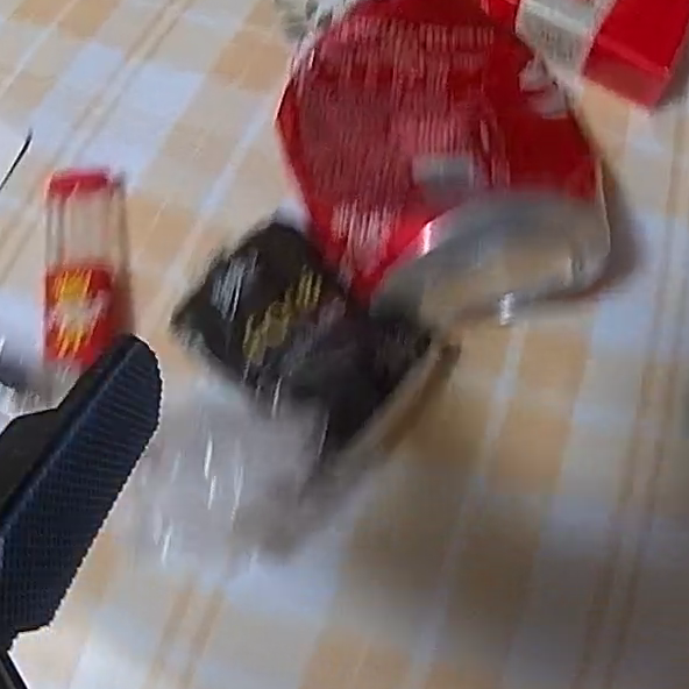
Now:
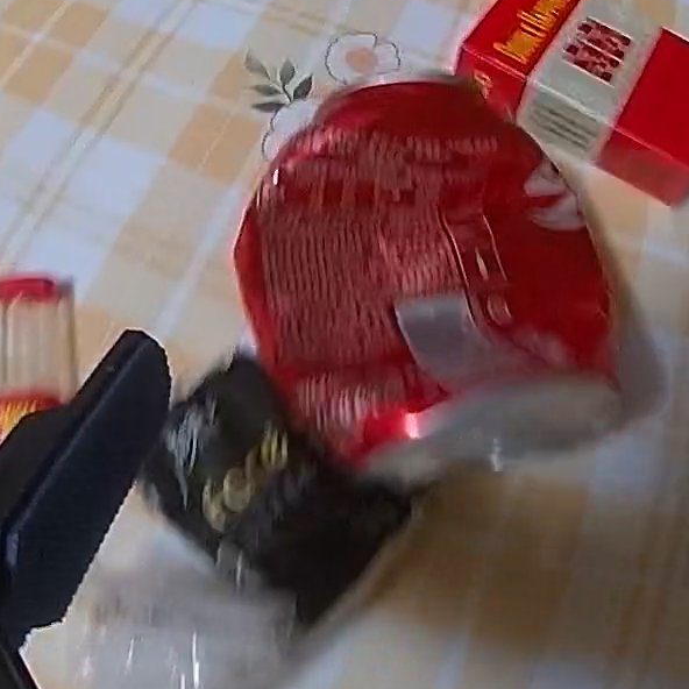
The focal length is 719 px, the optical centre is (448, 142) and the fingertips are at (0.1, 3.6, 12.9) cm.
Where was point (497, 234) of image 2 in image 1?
[497, 114]
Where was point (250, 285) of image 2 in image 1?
[290, 147]
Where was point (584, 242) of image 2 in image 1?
[574, 130]
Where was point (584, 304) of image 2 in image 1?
[575, 173]
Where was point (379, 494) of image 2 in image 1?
[400, 322]
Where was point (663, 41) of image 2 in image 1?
out of view
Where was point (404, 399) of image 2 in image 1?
[420, 216]
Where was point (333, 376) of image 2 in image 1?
[362, 200]
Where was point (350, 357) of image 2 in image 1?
[375, 191]
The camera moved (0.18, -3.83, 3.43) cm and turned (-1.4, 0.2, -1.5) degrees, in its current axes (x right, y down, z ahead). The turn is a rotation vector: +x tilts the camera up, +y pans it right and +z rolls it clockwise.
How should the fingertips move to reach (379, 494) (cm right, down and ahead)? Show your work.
Match in image 1: (400, 322)
Lens distortion: too large to triangulate
Depth by eye ≈ 15.4 cm
Right of the camera ≈ -1.6 cm
Down from the camera ≈ 8.3 cm
From the fingertips = (right, down, depth) - fingertips = (-1.6, 8.3, 15.4) - (0.1, 3.6, 12.9) = (-1.7, 4.7, 2.5) cm
Between the fingers? no
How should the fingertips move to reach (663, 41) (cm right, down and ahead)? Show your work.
Match in image 1: out of view, so can't triangulate
Depth by eye ≈ 24.7 cm
Right of the camera ≈ 7.7 cm
Down from the camera ≈ -3.6 cm
From the fingertips = (right, down, depth) - fingertips = (7.7, -3.6, 24.7) - (0.1, 3.6, 12.9) = (7.6, -7.2, 11.8) cm
Between the fingers? no
